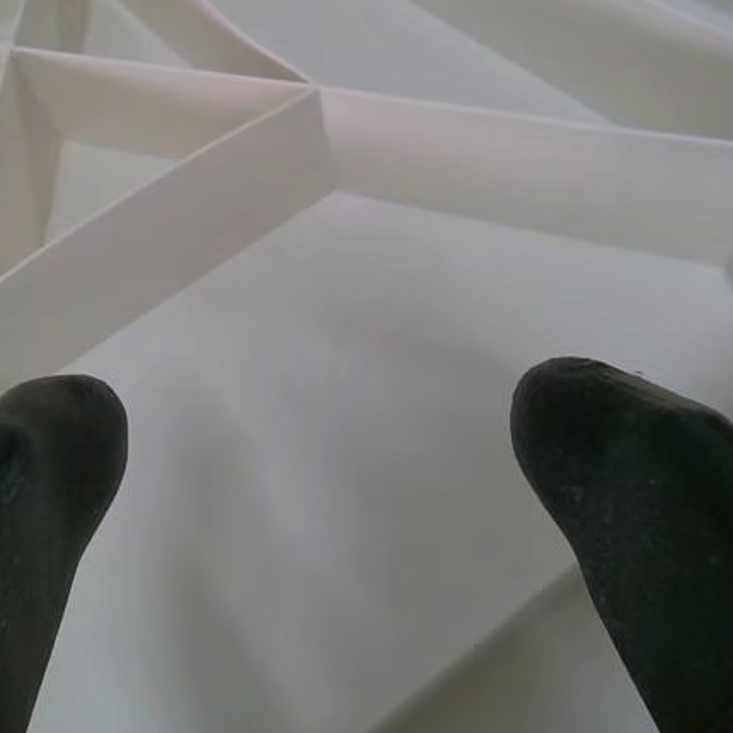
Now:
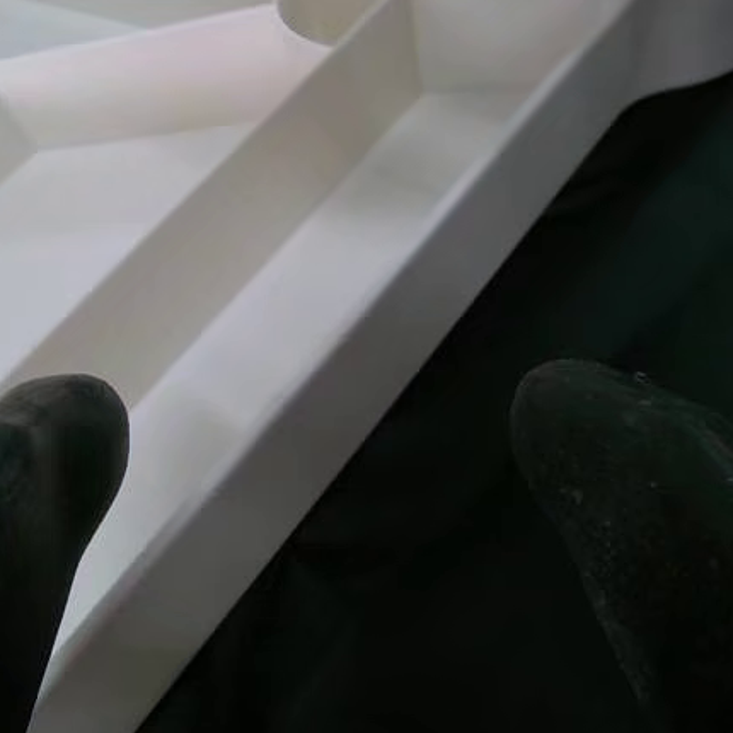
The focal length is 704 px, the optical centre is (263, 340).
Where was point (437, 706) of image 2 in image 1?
out of view
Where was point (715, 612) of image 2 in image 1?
on the gripper
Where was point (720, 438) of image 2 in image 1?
on the gripper
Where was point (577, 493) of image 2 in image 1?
on the gripper
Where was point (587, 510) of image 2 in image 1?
on the gripper
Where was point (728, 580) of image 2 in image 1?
on the gripper
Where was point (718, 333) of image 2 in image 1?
out of view
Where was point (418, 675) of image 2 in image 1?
out of view
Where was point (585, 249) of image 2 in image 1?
out of view
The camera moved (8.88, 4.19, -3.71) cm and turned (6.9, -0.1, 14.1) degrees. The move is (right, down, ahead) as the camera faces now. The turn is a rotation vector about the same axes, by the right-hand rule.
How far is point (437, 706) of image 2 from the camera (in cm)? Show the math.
Match in image 1: out of view, so can't triangulate
Estimated depth: about 13.1 cm
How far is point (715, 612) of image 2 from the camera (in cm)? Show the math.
Match in image 1: it moves with the camera, so can't triangulate
Estimated depth: about 6.3 cm
